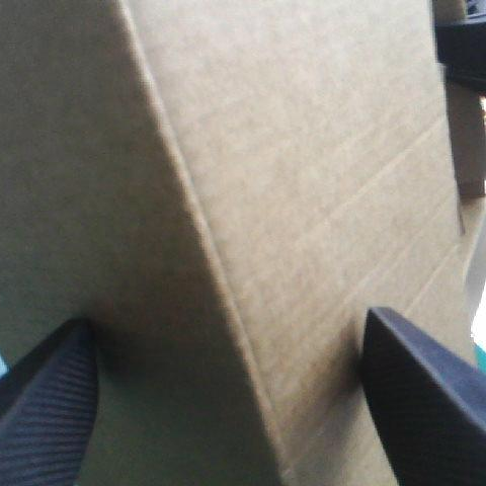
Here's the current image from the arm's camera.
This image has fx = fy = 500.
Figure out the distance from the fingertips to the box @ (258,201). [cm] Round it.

4 cm

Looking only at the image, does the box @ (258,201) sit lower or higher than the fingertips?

higher

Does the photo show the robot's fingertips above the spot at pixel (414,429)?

yes

